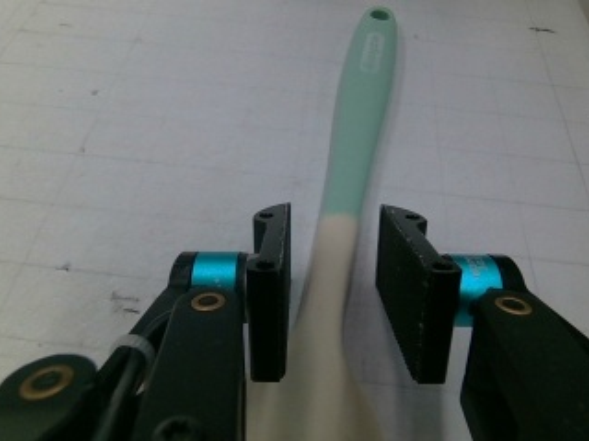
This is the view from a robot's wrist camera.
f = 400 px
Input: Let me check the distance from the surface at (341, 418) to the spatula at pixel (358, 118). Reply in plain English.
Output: Looks like 3.7 in.
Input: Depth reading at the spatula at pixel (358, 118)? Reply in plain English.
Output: That's 5.5 in.
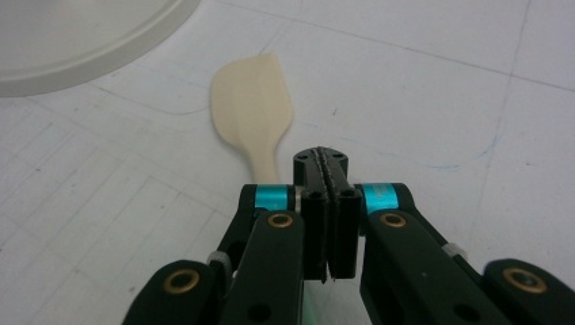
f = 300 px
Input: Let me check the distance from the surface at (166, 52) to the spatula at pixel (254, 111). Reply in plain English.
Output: Looks like 3.2 in.
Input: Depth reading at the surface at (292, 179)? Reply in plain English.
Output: That's 5.3 in.
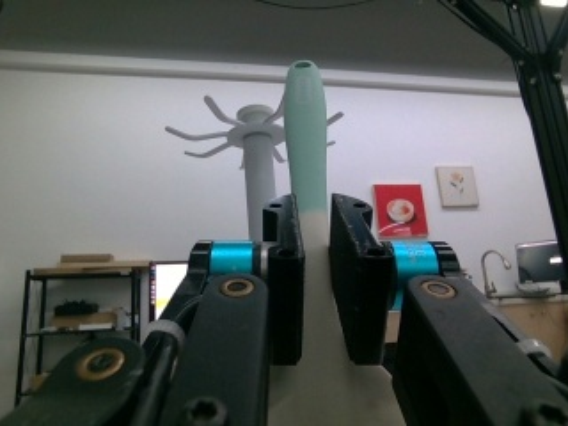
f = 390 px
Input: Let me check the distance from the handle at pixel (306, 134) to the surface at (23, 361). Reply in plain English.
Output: Looks like 122.5 in.
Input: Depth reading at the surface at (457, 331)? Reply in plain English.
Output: That's 2.4 in.
